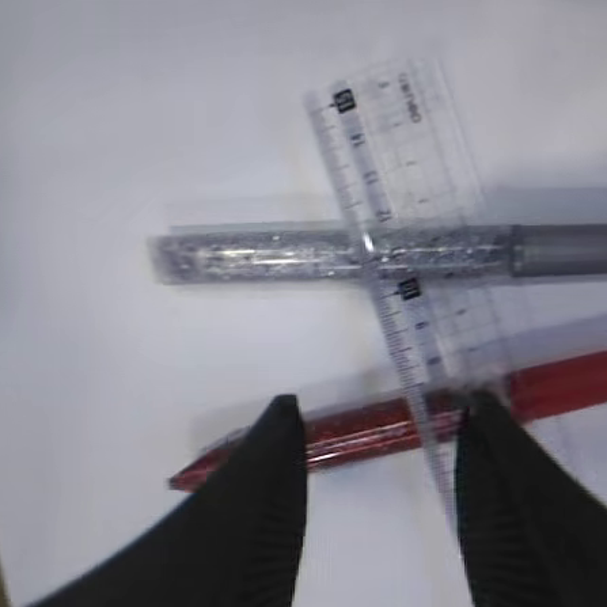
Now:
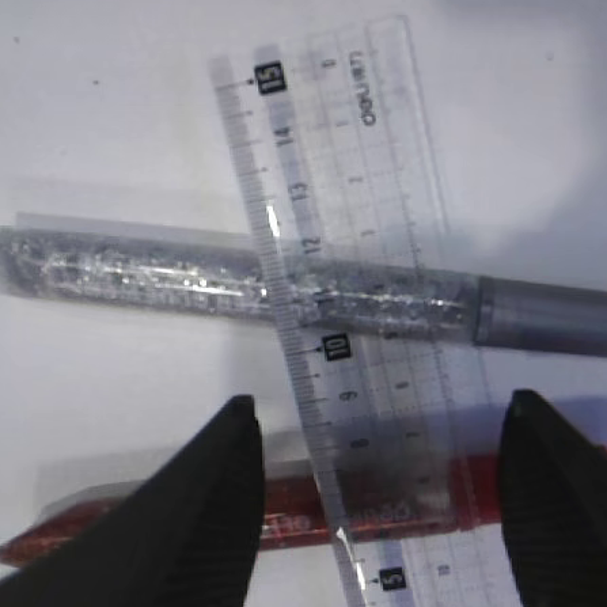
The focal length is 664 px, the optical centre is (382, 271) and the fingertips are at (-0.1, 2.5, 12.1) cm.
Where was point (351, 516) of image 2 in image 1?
[433, 420]
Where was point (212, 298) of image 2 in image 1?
[316, 265]
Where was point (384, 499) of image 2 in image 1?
[457, 403]
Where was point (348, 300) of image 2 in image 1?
[414, 253]
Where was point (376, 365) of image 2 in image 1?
[441, 299]
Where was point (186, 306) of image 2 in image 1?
[299, 273]
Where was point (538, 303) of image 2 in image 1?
[557, 239]
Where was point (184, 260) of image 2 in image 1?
[294, 241]
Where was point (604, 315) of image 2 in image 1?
out of view
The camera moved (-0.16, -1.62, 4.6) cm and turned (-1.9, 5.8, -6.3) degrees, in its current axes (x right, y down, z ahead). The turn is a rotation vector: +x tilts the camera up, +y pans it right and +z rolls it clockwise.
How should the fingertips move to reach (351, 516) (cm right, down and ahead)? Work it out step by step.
Same point in image 1: (433, 420)
Lens distortion: small
Corrected for the turn = (433, 420) rotated by (1.9, -5.8, 6.3) degrees = (350, 398)
Shift in y = 398 − 516 = -118 px
Pixels from centre = 398 − 271 = 127 px
Depth = (focal length × move down − pixels from centre × move ahead) ÷ shift = (664 × (-1.62) − 127 × 4.6) ÷ (-118) = (-1075.68 − 584.2) ÷ (-118) = -1659.88 ÷ (-118) = 14.1 cm
Right of the camera = (x − centre x) × depth ÷ focal length = (351 − 382) × 14.1 ÷ 664 = -0.7 cm
Down from the camera = (y − centre y) × depth ÷ focal length = (516 − 271) × 14.1 ÷ 664 = 5.2 cm
Offset = (right, down, depth) − fingertips = (-0.7, 5.2, 14.1) − (-0.1, 2.5, 12.1) = (-0.6, 2.7, 2.0) cm
If I closed now, would that point be between the fingertips? no
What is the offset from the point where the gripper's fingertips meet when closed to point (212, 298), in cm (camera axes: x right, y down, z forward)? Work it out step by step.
Same point in image 1: (316, 265)
Lens distortion: small
Corrected for the turn = (316, 265) rotated by (1.9, -5.8, 6.3) degrees = (250, 232)
Shift in y = 232 − 298 = -66 px
Pixels from centre = 232 − 271 = -39 px
Depth = (focal length × move down − pixels from centre × move ahead) ÷ shift = (664 × (-1.62) − (-39) × 4.6) ÷ (-66) = (-1075.68 − (-179.4)) ÷ (-66) = -896.28 ÷ (-66) = 13.6 cm
Right of the camera = (x − centre x) × depth ÷ focal length = (212 − 382) × 13.6 ÷ 664 = -3.5 cm
Down from the camera = (y − centre y) × depth ÷ focal length = (298 − 271) × 13.6 ÷ 664 = 0.6 cm
Offset = (right, down, depth) − fingertips = (-3.5, 0.6, 13.6) − (-0.1, 2.5, 12.1) = (-3.4, -1.9, 1.5) cm
If I closed now, would that point be between the fingertips? no
